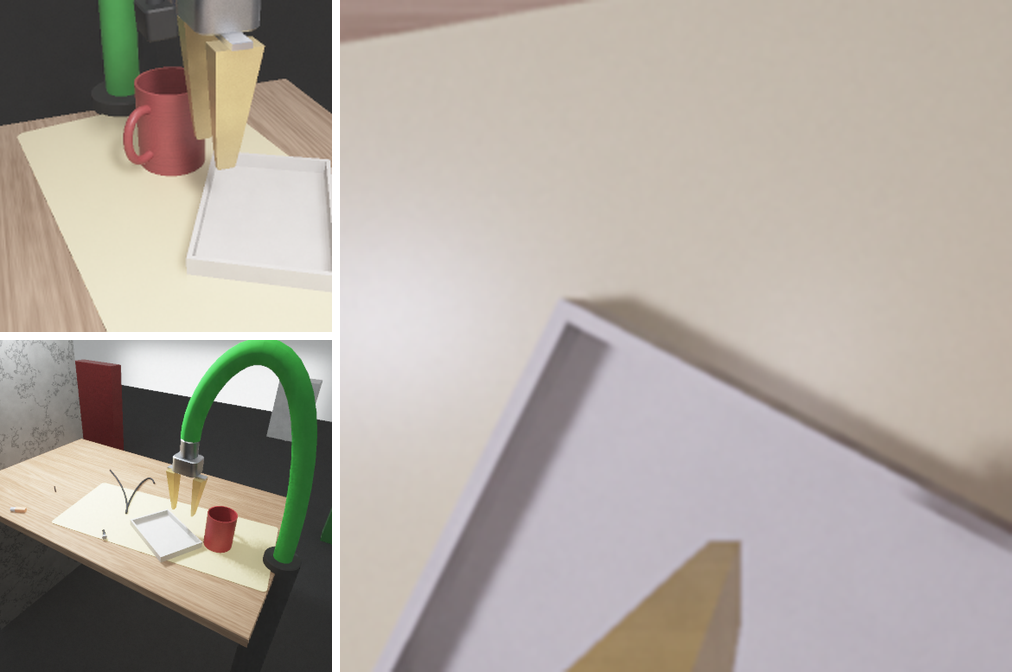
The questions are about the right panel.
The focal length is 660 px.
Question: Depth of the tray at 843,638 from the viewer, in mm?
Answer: 184 millimetres.

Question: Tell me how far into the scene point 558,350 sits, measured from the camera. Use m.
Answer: 0.186 metres.

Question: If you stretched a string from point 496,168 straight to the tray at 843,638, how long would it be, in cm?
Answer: 16.7 centimetres.

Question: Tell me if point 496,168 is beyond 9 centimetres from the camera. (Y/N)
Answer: Y.

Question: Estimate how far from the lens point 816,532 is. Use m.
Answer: 0.184 metres.

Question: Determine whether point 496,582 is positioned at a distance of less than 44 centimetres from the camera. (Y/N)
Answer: Y.

